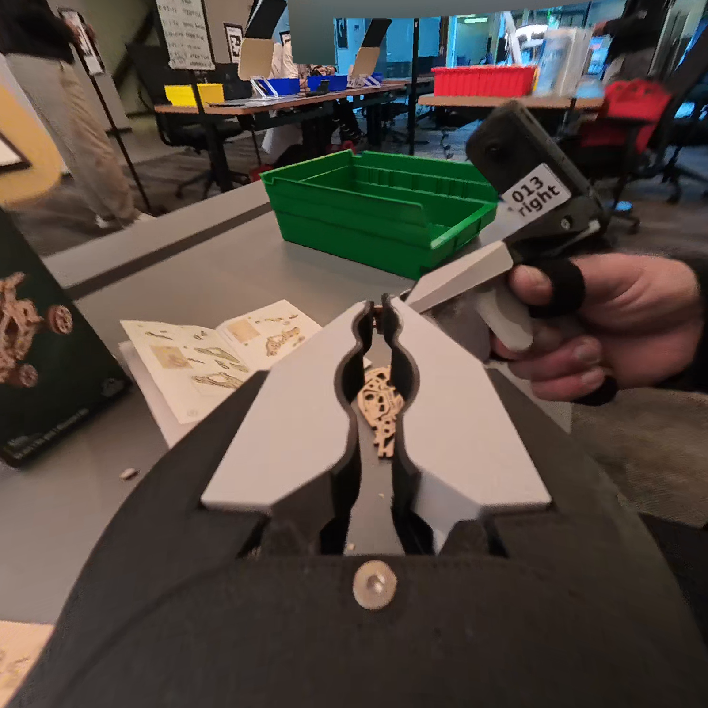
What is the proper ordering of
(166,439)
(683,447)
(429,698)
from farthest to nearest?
(683,447), (166,439), (429,698)

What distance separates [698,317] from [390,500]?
0.21 metres

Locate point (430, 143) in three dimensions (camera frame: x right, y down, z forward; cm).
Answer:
(96.7, -260.1, 420.5)

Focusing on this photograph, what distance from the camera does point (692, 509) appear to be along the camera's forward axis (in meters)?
0.85

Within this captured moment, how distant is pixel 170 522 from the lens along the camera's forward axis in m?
0.06

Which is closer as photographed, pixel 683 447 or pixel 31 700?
pixel 31 700

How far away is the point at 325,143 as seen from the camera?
3.21 metres

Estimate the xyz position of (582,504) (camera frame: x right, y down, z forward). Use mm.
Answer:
(41, 26, 61)

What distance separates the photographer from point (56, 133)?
2268 millimetres

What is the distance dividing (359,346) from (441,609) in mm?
68

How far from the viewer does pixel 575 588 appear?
0.170ft

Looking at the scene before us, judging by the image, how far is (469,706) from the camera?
4.0 cm

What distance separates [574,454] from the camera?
0.230 feet

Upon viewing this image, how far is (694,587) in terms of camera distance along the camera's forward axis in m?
0.20

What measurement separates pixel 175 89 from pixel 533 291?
2.91 m

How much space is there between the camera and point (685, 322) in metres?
0.19

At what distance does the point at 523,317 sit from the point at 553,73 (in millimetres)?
1751

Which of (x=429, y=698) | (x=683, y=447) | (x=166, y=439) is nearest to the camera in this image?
(x=429, y=698)

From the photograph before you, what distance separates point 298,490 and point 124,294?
51.2 centimetres

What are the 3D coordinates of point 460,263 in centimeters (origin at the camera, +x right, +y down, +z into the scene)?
(5.5, -4.6, 17.3)

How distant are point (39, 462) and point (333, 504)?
0.32 metres

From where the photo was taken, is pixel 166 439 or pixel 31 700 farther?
pixel 166 439

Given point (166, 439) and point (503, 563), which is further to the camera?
point (166, 439)
